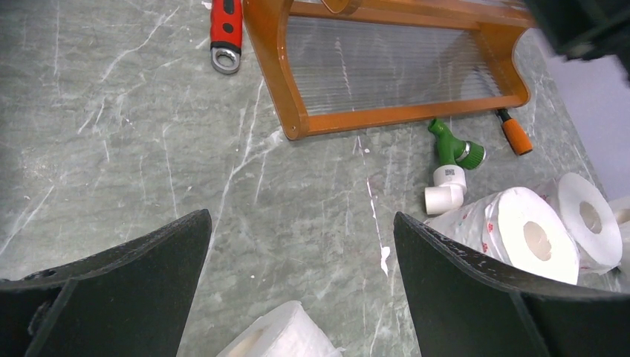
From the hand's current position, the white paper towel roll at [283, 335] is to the left.
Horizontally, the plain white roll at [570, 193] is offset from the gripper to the right.
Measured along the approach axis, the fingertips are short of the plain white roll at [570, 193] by 139 millimetres.
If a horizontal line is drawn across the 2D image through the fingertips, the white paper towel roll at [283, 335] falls below it.
